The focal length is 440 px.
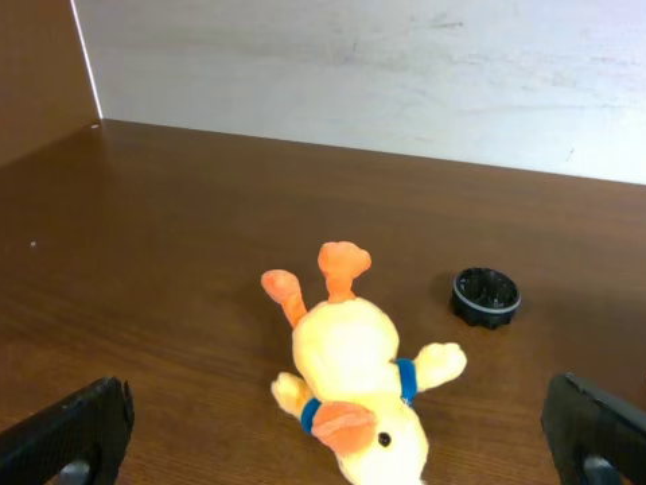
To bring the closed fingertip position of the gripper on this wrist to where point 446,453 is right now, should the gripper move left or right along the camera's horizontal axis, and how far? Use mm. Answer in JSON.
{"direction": "right", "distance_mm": 71}

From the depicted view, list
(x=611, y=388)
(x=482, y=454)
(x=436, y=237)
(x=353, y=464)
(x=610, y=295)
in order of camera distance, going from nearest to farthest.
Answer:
(x=353, y=464) < (x=482, y=454) < (x=611, y=388) < (x=610, y=295) < (x=436, y=237)

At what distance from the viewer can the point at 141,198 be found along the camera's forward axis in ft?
1.658

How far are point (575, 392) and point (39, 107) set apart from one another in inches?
28.62

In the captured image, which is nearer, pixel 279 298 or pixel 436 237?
pixel 279 298

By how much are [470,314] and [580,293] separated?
0.392 ft

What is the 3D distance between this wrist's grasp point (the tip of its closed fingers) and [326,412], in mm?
135

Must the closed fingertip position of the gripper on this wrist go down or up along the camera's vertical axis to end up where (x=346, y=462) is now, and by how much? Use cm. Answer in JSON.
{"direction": "down", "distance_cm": 7.8}

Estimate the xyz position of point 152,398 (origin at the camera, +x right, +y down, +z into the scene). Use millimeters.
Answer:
(-111, 102, 290)

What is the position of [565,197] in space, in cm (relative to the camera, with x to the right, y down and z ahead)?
(29.7, -5.5, 51.9)

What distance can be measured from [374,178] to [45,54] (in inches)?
19.11

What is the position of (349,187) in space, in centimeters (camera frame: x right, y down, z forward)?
(3.2, -6.6, 53.2)

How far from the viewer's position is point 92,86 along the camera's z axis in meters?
0.696

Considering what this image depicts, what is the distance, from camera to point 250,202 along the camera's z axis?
50.2 cm

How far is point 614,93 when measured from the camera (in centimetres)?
50.6

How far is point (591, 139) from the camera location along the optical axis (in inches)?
21.26

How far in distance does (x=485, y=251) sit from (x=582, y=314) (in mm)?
105

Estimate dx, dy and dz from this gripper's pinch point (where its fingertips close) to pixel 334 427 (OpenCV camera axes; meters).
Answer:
(0.003, 0.056, 0.117)

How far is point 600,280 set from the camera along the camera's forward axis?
38.9 centimetres

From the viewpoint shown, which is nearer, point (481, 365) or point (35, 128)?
point (481, 365)

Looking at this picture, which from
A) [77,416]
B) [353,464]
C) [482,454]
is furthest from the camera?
[482,454]

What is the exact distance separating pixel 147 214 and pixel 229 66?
0.876 feet

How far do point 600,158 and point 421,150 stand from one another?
0.231 meters

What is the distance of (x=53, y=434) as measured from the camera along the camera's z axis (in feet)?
0.237

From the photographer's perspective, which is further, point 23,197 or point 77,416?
point 23,197

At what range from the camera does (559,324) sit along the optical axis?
0.345m

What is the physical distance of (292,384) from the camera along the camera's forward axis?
262mm
